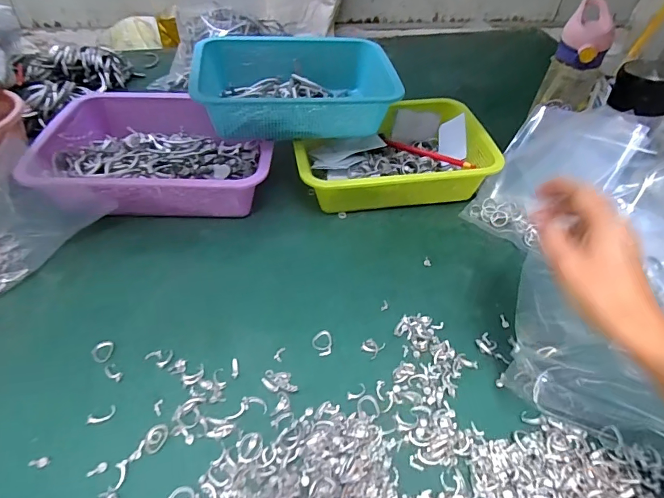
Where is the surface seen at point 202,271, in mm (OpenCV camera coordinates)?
(-157, 28, 521)

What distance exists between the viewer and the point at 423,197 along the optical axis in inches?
23.53

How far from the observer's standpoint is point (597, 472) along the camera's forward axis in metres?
0.354

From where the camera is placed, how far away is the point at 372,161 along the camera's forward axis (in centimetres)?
62.0

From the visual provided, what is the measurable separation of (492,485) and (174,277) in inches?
15.43

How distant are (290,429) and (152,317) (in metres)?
0.196

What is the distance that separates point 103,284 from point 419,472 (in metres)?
0.394

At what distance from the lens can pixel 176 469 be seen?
1.172 ft

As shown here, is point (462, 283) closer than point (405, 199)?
Yes

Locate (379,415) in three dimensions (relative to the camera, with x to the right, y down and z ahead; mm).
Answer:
(43, 150, 389)

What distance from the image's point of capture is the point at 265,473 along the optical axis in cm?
35.3

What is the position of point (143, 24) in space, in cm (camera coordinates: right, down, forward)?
(-66.7, -79.3, 152.2)

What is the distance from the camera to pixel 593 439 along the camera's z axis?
0.378 m

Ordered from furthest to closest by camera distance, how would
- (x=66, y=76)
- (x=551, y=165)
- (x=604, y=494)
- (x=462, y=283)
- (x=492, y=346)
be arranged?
1. (x=66, y=76)
2. (x=551, y=165)
3. (x=462, y=283)
4. (x=492, y=346)
5. (x=604, y=494)

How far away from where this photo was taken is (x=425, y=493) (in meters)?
0.344

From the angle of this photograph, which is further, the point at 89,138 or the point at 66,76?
the point at 66,76

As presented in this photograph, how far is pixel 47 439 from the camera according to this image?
375 mm

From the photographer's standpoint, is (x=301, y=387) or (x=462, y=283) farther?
(x=462, y=283)

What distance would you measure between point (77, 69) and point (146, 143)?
293 mm

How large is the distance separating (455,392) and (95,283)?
0.413 meters

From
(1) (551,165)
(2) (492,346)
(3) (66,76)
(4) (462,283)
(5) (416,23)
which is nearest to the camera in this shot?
(2) (492,346)

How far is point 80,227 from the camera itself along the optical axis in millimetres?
545

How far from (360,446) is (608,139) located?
1.550 ft
